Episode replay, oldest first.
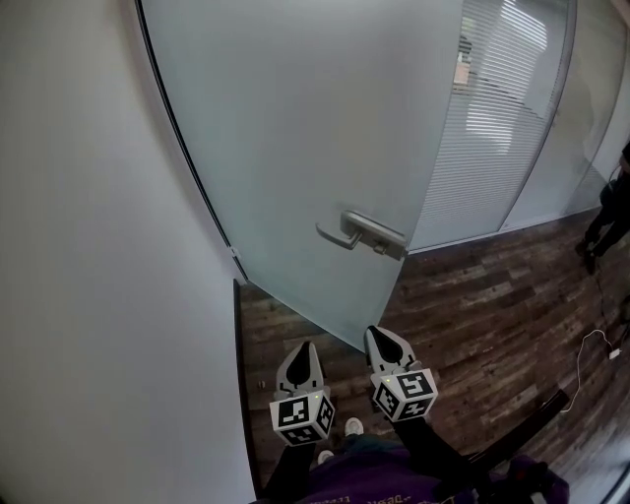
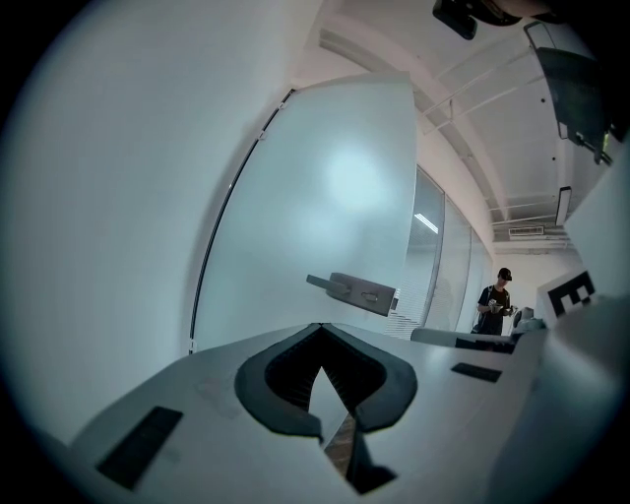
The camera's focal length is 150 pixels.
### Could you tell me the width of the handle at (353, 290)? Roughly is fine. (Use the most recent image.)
3 inches.

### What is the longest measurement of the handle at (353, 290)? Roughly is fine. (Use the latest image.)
9 inches.

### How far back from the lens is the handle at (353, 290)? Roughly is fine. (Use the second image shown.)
15 inches.

